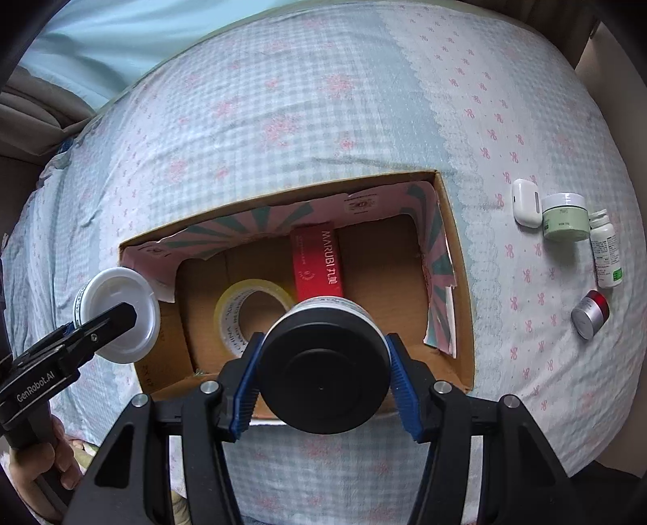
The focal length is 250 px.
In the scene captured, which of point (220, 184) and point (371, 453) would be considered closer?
point (371, 453)

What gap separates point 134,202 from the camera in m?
0.323

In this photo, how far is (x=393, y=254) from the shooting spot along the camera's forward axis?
0.252 metres

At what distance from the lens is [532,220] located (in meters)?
0.210

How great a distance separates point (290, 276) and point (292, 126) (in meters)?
0.192

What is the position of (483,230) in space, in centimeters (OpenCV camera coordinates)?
(18.1, -5.3, 23.7)

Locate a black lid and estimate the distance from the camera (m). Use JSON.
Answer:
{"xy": [323, 366], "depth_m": 0.084}

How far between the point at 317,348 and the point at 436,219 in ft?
0.464

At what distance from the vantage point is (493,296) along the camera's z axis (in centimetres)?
23.4

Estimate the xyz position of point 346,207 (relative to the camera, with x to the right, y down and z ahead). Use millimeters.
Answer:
(19, -59, 201)

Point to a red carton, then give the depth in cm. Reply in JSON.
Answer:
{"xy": [318, 262], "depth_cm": 22.8}

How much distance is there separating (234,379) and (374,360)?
5.1cm

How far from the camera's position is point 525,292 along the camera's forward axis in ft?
0.737

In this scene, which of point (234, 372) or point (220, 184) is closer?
point (234, 372)

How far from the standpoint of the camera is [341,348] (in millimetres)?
85

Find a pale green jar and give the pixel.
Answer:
[564, 218]

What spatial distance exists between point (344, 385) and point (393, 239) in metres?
0.196

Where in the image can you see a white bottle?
[604, 250]

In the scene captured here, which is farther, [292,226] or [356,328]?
[292,226]

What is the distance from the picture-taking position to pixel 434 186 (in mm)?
161

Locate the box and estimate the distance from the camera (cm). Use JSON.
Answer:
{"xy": [456, 258], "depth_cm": 15.4}

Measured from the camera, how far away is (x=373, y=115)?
0.256 metres

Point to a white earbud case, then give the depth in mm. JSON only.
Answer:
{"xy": [526, 201], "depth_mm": 211}
